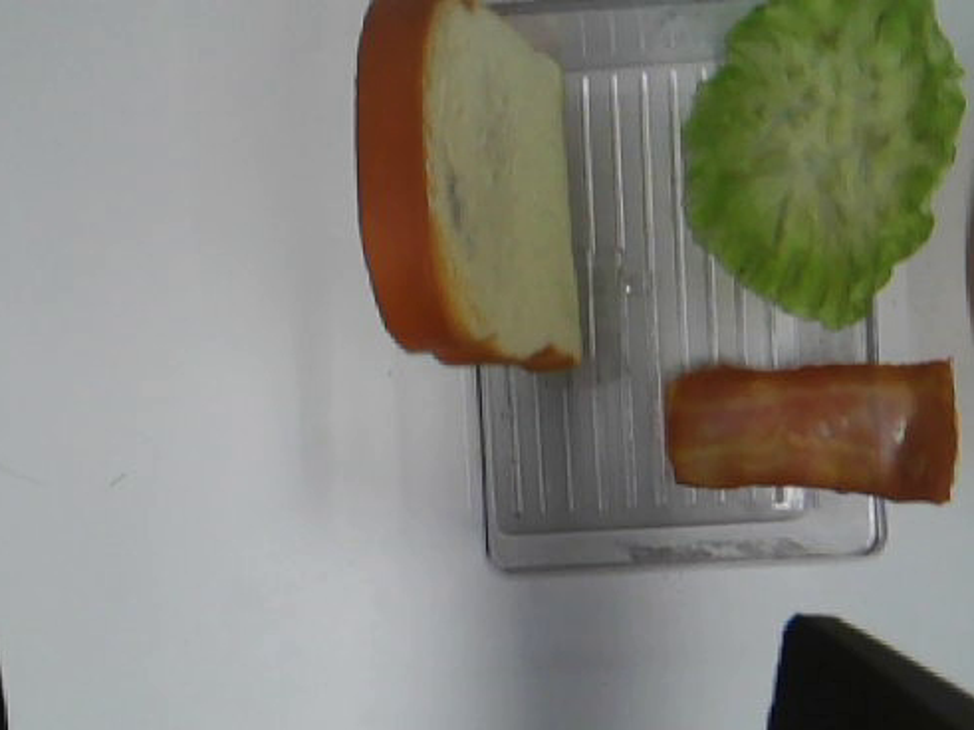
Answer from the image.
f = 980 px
**Would the bacon be in the half of this photo touching the neighbouring image if the neighbour went on the left?**
no

**Which direction, right or left, in the camera's frame, would you tell someone to slide the bacon so it sits level with the gripper side to side?**
left

